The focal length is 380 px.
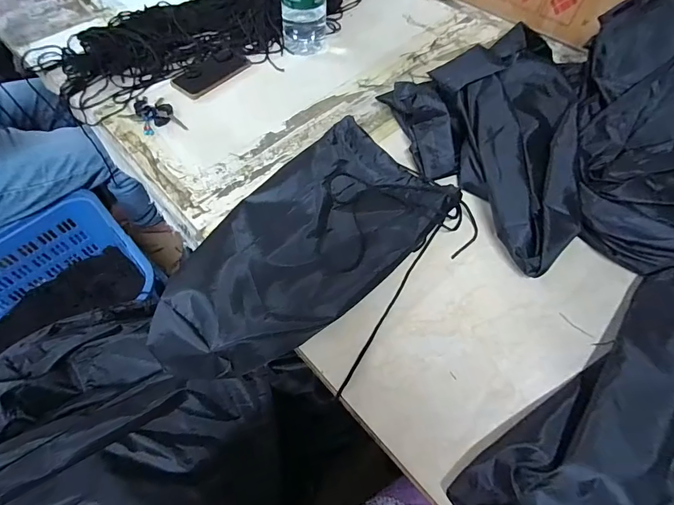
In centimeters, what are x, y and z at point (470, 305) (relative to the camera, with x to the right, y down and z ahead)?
(17.4, 7.0, 52.4)

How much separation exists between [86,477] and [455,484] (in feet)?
1.54

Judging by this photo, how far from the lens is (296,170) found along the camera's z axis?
1.859 feet

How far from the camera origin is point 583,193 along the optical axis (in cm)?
57.5

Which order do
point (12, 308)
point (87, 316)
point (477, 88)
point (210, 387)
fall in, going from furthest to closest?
point (12, 308) → point (87, 316) → point (477, 88) → point (210, 387)

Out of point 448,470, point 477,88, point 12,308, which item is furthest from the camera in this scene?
point 12,308

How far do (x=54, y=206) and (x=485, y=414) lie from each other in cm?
104.6

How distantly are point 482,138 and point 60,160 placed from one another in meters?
0.92

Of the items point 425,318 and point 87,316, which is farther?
point 87,316

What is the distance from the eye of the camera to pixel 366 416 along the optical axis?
444mm

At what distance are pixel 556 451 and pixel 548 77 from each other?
582mm

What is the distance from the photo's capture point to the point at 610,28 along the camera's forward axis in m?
0.68

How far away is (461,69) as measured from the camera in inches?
25.77

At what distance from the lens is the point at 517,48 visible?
2.101ft

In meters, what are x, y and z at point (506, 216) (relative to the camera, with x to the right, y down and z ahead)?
(0.225, -0.048, 0.539)

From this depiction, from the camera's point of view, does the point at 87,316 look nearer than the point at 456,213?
No

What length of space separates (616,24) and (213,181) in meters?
0.71

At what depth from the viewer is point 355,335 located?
1.627 feet

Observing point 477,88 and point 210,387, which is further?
point 477,88

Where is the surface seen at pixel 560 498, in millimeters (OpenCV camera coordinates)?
(216, 240, 396)

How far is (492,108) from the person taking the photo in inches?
24.64

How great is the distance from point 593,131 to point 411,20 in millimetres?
480

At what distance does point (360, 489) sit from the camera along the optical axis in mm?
672
